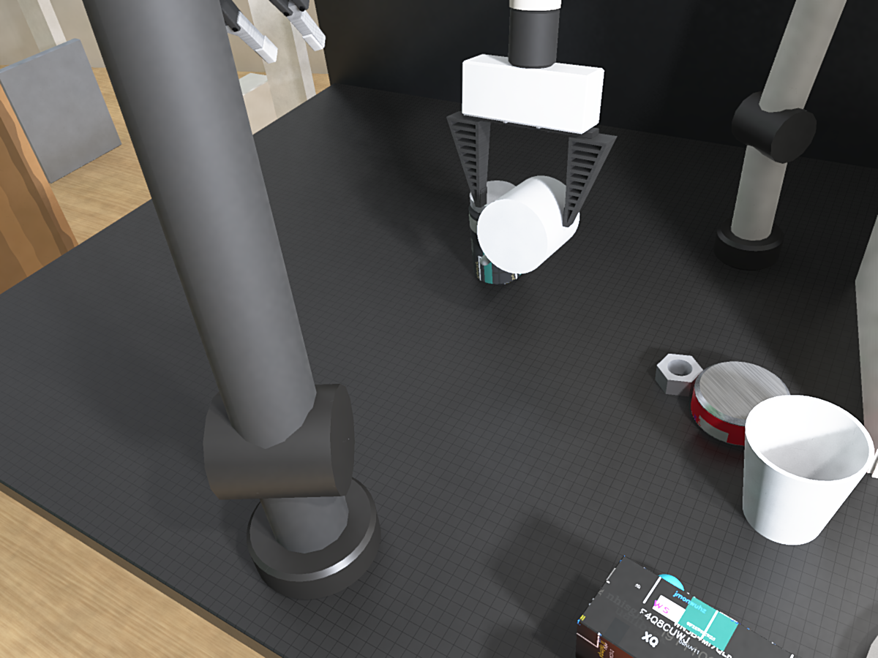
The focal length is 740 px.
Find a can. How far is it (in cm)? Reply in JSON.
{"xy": [732, 398], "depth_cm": 68.2}
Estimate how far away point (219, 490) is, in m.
0.530
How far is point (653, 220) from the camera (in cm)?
98.1
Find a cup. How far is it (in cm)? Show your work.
Position in the image: (803, 452)
Edges: (747, 521), (836, 405)
Size in pixels = sqrt((836 - 747)^2 + (521 - 405)^2) = 146 px
Real size ≈ 11.8 cm
Depth = focal length * real size / size in pixels = 740 * 11.8 / 146 = 59.8 cm
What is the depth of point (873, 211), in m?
0.950
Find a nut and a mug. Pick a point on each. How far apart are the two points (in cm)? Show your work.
Nut: at (679, 368), depth ≈ 75.5 cm
Mug: at (524, 225), depth ≈ 69.9 cm
Offset in the image plane ≈ 21.5 cm
Depth offset = 75.5 - 69.9 = 5.6 cm
Distance = sqrt(offset in the image plane^2 + depth offset^2) = sqrt(21.5^2 + 5.6^2) = 22.2 cm
